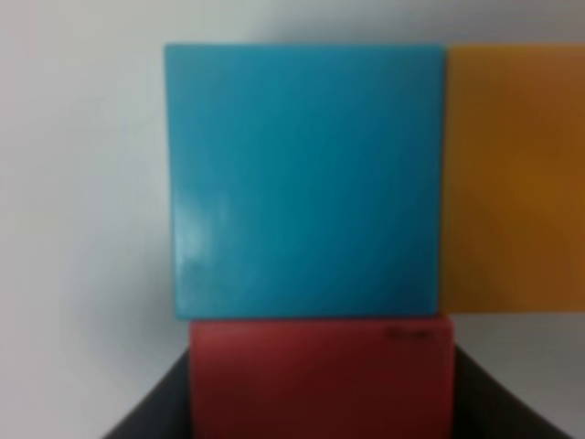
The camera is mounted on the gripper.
What is the distance between the camera and the point at [150, 55]?
5.4 inches

If I'm looking through this camera, how far away is the point at [88, 29]?
5.4 inches

is the point at [45, 108] nearer to camera compared to the point at [290, 281]
(yes/no)
no

Which one is deeper in the image, the point at [534, 308] or the point at [37, 48]?
the point at [37, 48]

Under 2 inches from the camera, the point at [95, 228]? (yes/no)
no

Next, the distance between the point at [37, 48] and the point at [45, 108].
0.6 inches

Measure how far the point at [95, 228] and the point at [290, 281] are from each other.
2.8 inches

